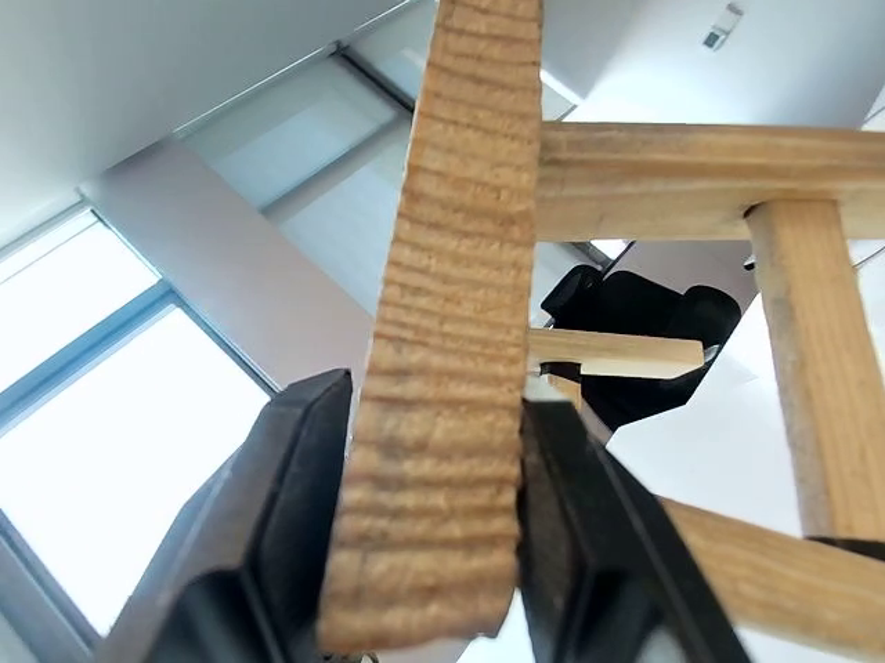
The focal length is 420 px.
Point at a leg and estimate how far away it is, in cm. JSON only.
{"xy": [690, 178], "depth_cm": 11.8}
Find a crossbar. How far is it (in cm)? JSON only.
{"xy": [815, 359], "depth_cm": 10.9}
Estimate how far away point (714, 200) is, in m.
0.125
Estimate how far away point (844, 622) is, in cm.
8.3
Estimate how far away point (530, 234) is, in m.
0.090
